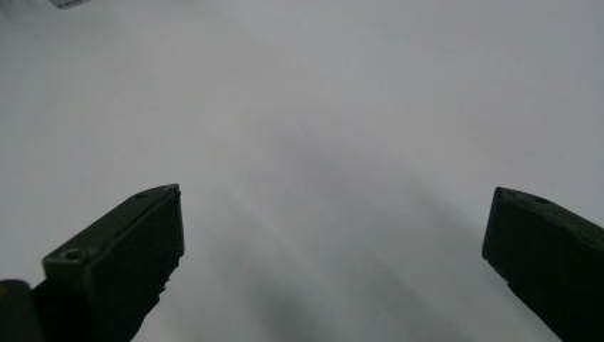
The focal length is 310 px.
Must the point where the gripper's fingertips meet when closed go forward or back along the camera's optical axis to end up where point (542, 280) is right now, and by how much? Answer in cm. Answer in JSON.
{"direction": "back", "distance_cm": 4.1}

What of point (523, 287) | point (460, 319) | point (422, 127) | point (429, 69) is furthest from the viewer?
point (429, 69)

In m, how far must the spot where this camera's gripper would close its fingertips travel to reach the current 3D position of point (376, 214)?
0.04

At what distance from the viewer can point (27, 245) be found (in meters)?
0.14

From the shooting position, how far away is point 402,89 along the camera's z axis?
18.5cm

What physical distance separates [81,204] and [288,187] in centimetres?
10.3

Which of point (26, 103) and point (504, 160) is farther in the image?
point (26, 103)

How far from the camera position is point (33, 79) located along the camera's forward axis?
21.1cm

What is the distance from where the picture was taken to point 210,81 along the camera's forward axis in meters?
0.20

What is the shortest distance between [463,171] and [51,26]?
319 millimetres

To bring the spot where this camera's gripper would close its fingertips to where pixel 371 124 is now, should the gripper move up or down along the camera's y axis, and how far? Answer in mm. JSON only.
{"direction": "up", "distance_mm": 34}

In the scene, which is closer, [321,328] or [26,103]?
[321,328]

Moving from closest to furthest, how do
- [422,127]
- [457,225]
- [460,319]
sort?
[460,319] → [457,225] → [422,127]

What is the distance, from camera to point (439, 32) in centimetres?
21.5

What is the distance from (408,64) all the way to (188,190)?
0.15m

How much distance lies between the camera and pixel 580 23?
212mm

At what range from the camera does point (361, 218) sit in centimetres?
14.0

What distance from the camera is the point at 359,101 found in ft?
0.59

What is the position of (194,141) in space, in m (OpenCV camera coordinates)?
(-0.059, -0.017, 0.170)

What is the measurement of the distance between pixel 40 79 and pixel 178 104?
109 mm

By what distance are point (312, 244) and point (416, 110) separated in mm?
98

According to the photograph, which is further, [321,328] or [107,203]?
[107,203]

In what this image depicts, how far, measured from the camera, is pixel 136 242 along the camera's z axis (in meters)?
0.07

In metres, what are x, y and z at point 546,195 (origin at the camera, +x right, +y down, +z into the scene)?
(0.112, 0.011, 0.140)

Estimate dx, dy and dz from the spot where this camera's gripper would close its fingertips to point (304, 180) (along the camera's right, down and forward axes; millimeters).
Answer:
(-8, -4, 40)

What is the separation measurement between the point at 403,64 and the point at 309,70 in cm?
6.0

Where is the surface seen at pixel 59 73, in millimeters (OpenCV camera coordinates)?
(-168, -68, 212)
